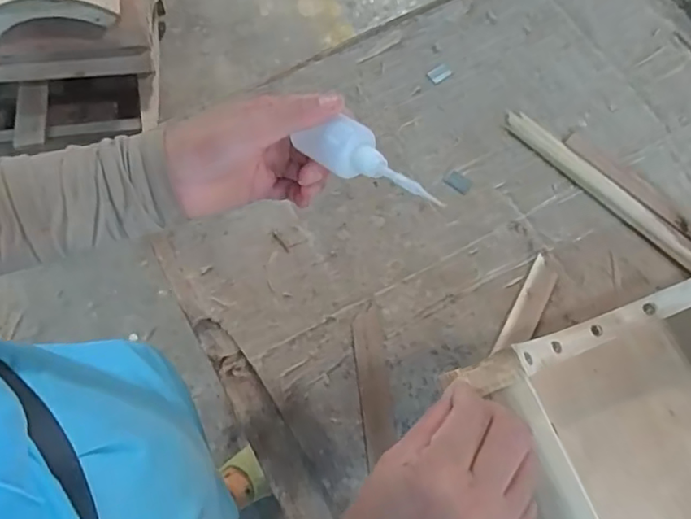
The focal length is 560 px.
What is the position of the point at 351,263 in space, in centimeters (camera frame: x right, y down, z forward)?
(0.5, 0.4, 49.4)

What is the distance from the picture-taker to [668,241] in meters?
0.502

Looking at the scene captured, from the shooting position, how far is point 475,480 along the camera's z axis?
25.9 cm

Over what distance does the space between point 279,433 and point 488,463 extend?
0.742ft

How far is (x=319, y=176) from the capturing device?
1.174ft

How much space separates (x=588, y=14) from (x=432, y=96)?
0.648ft

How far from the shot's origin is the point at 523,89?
0.556 metres

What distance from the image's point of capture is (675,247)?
0.499 m

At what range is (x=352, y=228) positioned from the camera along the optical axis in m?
0.505

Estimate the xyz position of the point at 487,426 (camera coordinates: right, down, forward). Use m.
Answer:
(0.070, 0.082, 0.275)

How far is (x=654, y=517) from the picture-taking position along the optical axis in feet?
1.359

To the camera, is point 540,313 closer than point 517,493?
No

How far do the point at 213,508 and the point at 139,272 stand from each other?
1.075 meters

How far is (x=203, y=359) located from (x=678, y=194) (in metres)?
1.063

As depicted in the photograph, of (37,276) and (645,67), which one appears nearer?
(645,67)

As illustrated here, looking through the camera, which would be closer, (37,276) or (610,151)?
(610,151)

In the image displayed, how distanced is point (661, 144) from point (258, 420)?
1.482 ft

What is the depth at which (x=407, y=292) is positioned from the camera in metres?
0.485

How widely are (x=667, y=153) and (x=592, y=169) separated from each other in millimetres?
76

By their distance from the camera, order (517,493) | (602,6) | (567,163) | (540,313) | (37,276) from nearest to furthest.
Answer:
(517,493) < (540,313) < (567,163) < (602,6) < (37,276)

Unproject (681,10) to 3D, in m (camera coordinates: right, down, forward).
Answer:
(0.364, -0.269, 0.608)

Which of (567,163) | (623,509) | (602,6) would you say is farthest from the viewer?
(602,6)

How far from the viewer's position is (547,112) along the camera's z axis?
1.799 ft
